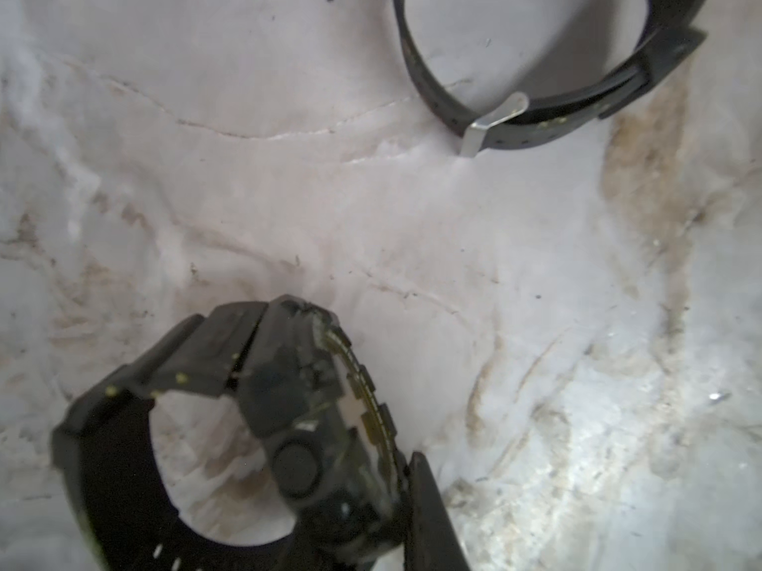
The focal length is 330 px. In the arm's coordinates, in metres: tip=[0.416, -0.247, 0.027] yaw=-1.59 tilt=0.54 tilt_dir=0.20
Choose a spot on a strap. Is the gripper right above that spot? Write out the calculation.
Strap: at (523, 122)
Spot straight below the gripper: (365, 454)
Offset right in the image ~ 0.043 m
Offset up in the image ~ 0.088 m
Image right, in the arm's axes = (cos(yaw), sin(yaw)) = (cos(-1.59), sin(-1.59)) = (-0.019, -1.000)
Image up, in the arm's axes = (-sin(yaw), cos(yaw)) = (1.000, -0.019)
Move = offset right * image right + offset up * image up = 0.043 * (-0.019, -1.000) + 0.088 * (1.000, -0.019) = (0.087, -0.045) m
Goal = tip + move = (0.416, -0.247) + (0.087, -0.045) = (0.503, -0.292) m
Length of the move = sqrt(0.087**2 + (-0.045)**2) = 0.098 m
Lined up (within 0.02 m)? 0.098 >= 0.02, so no
